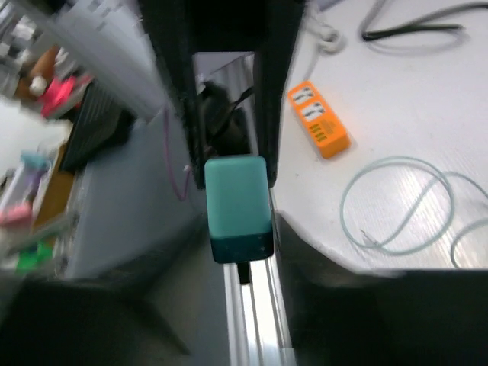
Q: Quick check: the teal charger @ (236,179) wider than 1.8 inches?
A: no
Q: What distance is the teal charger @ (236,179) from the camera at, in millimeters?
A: 122 millimeters
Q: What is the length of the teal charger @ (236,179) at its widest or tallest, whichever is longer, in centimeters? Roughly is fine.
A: 4 centimeters
